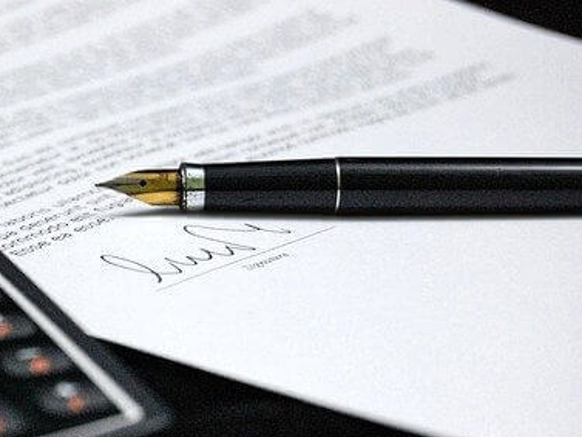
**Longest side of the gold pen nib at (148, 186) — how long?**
0.017 meters

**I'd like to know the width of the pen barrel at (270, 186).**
0.010 meters

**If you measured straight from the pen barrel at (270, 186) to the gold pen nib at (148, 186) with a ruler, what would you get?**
0.025 meters

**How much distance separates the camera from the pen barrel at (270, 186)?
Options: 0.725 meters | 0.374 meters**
0.374 meters

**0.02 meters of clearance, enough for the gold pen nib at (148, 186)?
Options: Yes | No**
Yes

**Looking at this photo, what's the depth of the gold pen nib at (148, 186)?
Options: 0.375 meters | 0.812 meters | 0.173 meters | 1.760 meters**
0.375 meters

